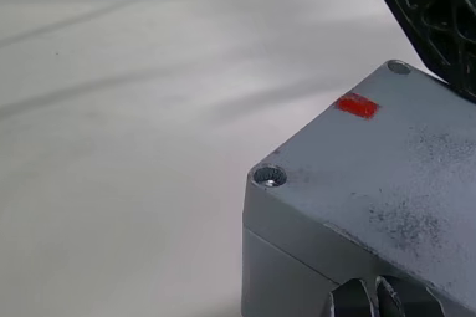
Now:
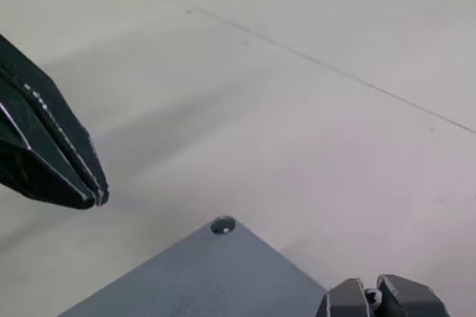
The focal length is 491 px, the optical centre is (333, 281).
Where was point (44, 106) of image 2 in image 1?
moved
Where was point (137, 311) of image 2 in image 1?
[383, 176]
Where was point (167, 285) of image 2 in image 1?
[409, 159]
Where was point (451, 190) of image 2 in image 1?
out of view
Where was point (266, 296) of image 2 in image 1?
out of view
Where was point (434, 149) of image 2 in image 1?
out of view
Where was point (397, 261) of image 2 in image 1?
out of view
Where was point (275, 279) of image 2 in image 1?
out of view
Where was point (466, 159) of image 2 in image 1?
out of view
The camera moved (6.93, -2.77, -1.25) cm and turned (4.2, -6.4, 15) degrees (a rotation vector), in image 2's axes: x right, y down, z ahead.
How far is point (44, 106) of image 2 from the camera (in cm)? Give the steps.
Same point in image 1: it moved, so can't triangulate
Estimated depth ≈ 14.1 cm
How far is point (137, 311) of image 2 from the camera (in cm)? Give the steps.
Same point in image 1: (383, 176)
Lens distortion: small
With the camera's turn undone = (383, 176) rotated by (-4.2, 6.4, -15) degrees = (413, 195)
Parallax in x = 413 - 137 = 276 px
Pixels from centre = 413 - 333 = 80 px
Depth = (focal length · move right - pixels from centre · move ahead) / parallax = (491 · 6.93 - 80 · (-1.25)) / 276 = (3402.63 - (-100)) / 276 = 3502.63 / 276 = 12.7 cm
